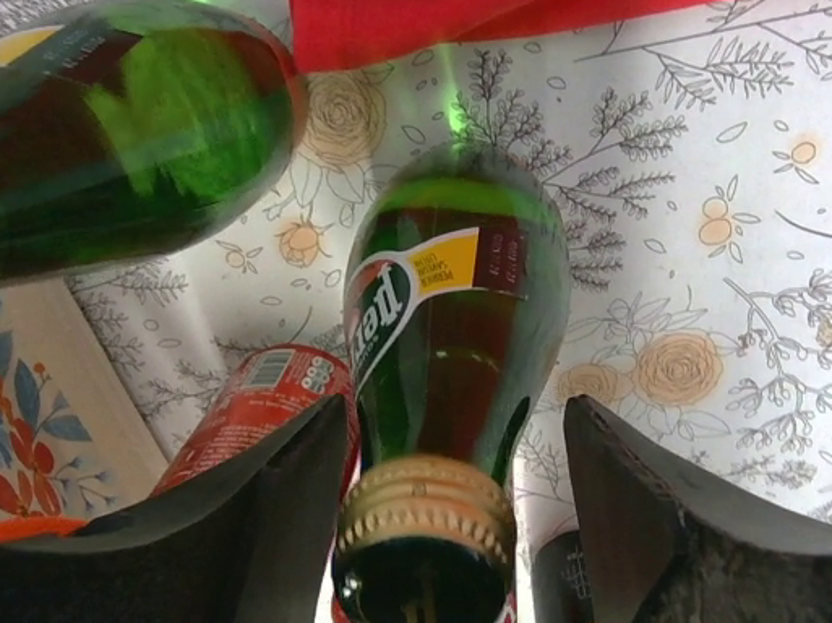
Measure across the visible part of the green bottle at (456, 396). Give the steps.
Physical size ~ 3.9 cm
Edge pixels: (358, 392), (538, 400)
Apparent size = sqrt((538 - 358)**2 + (400 - 392)**2) = 180 px
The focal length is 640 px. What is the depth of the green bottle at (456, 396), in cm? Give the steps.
Depth = focal length * physical size / apparent size = 640 * 3.9 / 180 = 13.9 cm
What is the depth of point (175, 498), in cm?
8.7
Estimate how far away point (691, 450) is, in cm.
30.6
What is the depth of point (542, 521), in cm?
33.1
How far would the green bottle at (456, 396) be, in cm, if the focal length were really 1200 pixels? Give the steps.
Depth = focal length * physical size / apparent size = 1200 * 3.9 / 180 = 26.0 cm
